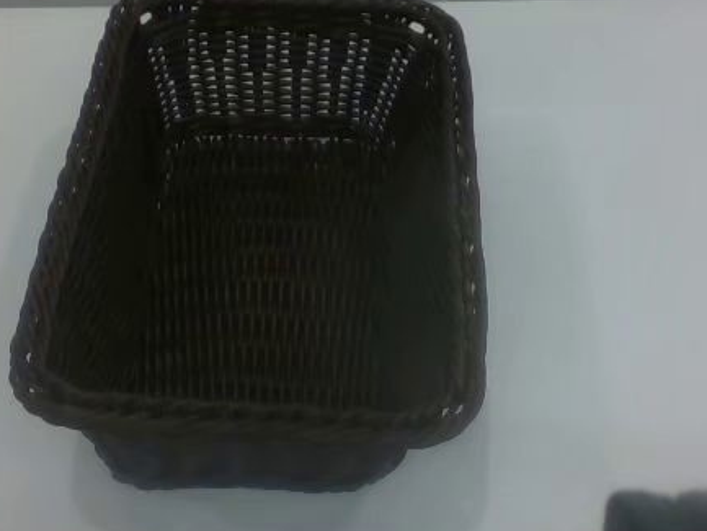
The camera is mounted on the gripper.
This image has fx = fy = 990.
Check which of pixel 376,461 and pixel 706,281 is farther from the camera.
Pixel 706,281

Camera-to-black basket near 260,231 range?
572 millimeters

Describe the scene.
An empty, dark woven basket with a braided rim sits on a plain, pale surface. It is seen from above, and its far side has small gaps that let light through. A blurry dark shape, probably part of the gripper, shows in the bottom right corner.

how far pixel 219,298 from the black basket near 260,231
56 millimeters

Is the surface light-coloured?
Yes, the surface is a pale white or light grey.

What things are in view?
A dark woven basket on a pale surface, and part of a dark object at the bottom right edge that is likely the gripper.

